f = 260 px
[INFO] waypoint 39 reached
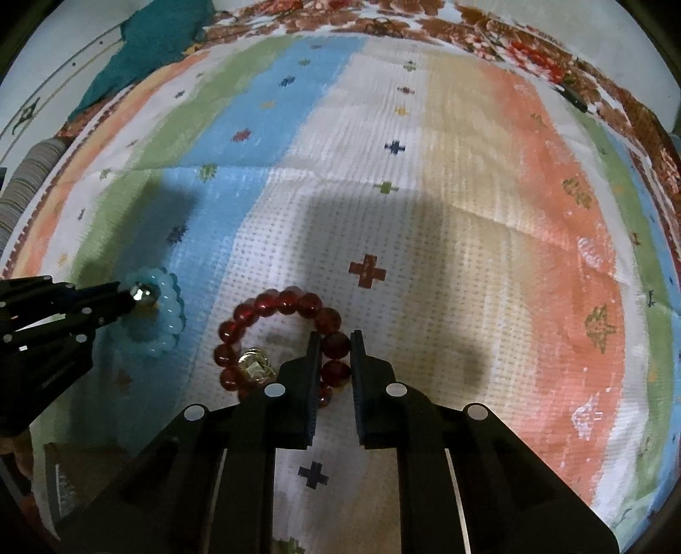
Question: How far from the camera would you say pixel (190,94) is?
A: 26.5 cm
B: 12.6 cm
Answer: A: 26.5 cm

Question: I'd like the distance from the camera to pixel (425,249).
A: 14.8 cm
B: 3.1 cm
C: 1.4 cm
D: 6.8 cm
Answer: A: 14.8 cm

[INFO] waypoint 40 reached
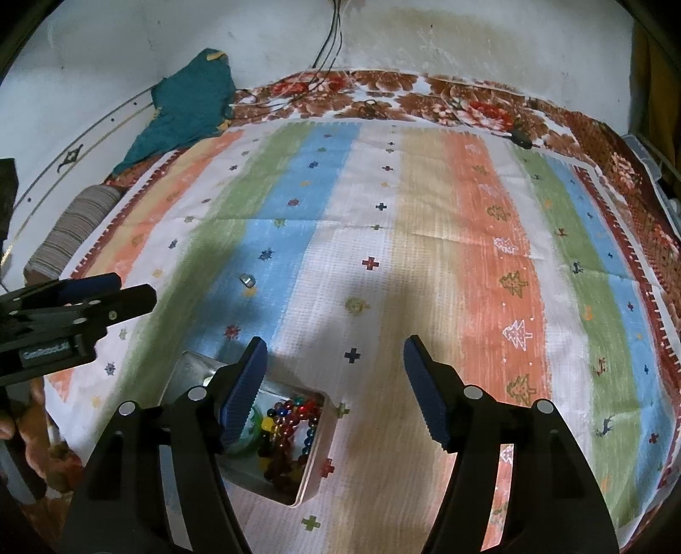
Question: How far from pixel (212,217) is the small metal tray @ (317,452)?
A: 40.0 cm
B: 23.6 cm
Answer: A: 40.0 cm

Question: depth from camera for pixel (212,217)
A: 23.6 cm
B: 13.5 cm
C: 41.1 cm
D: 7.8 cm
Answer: C: 41.1 cm

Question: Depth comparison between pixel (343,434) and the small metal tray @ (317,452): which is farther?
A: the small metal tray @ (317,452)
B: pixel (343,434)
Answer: B: pixel (343,434)

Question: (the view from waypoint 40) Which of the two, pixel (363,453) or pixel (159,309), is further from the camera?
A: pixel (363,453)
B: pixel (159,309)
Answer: B: pixel (159,309)

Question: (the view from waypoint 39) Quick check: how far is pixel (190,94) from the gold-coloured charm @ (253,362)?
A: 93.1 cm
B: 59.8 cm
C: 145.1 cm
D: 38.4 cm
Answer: D: 38.4 cm

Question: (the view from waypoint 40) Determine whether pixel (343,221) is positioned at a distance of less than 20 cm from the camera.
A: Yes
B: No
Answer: B: No

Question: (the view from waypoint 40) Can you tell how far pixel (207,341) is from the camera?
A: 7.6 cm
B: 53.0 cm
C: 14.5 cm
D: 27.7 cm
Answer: D: 27.7 cm

